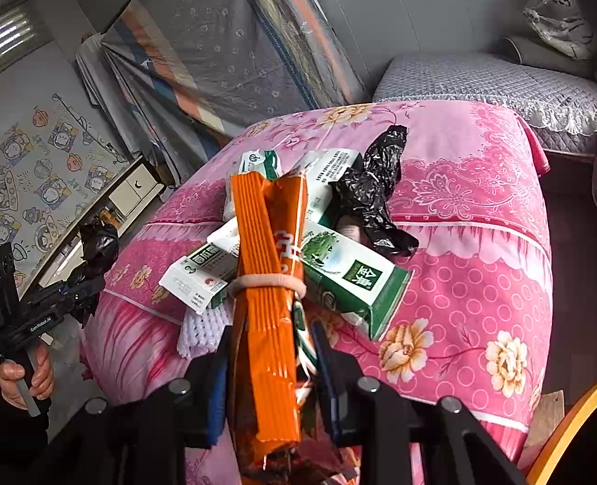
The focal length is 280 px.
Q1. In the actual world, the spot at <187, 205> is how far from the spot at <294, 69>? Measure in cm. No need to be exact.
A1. 117cm.

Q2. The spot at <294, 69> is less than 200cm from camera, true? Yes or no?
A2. Yes.

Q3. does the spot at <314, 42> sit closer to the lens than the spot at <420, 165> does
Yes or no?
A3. No.

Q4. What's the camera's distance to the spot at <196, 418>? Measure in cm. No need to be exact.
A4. 6cm.

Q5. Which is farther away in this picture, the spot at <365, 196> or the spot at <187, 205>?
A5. The spot at <187, 205>.

